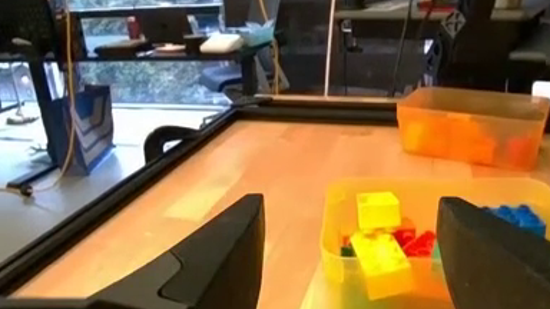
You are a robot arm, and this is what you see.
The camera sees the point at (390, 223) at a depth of 35.1 cm.
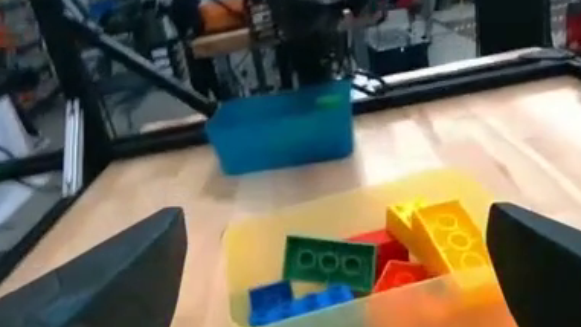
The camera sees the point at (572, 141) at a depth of 51.3 cm.
